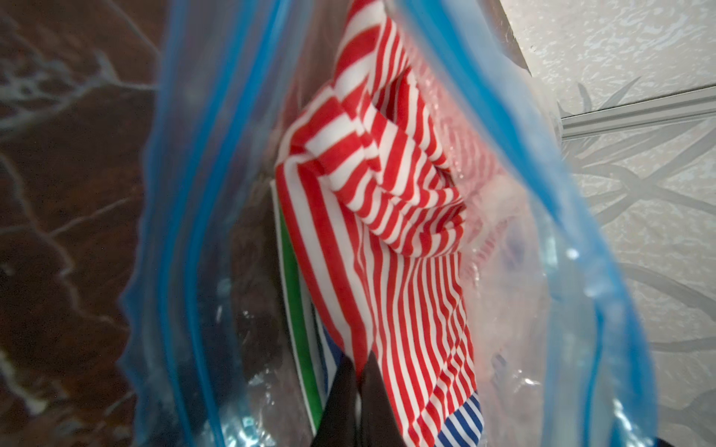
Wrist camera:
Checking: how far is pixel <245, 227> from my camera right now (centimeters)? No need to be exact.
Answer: It's 9 cm away.
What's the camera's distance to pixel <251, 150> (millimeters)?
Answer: It's 90 mm away.
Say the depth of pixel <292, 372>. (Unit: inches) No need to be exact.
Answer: Pixel <292, 372> sits about 4 in away.
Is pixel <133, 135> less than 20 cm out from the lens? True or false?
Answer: true
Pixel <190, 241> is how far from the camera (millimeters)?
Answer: Approximately 78 mm.
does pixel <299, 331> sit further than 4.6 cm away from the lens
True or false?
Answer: true
